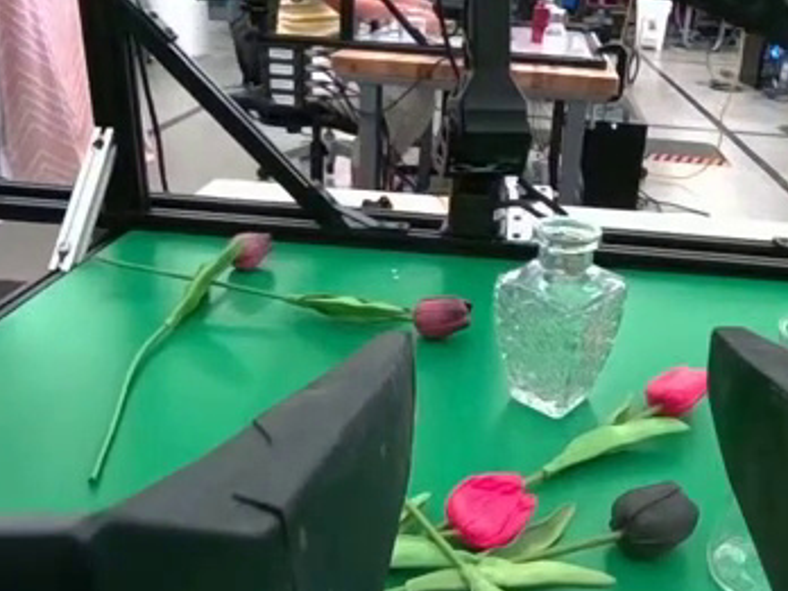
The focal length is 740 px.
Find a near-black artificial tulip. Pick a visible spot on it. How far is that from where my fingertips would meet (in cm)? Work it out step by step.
Where the fingertips would meet: pixel (557, 373), depth ≈ 10.9 cm
Near-black artificial tulip: pixel (653, 512), depth ≈ 37.5 cm
Ahead = object depth - fingertip depth = 37.5 - 10.9 = 26.6 cm
Right of the fingertips ≈ 7.5 cm
Down from the fingertips ≈ 11.7 cm
Distance = √(ahead² + right² + down²) = √(26.6² + 7.5² + 11.7²) = 30.0 cm
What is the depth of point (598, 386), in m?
0.537
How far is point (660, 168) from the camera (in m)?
3.930
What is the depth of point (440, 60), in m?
1.955
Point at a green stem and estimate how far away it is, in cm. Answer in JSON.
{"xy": [159, 336], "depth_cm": 55.0}
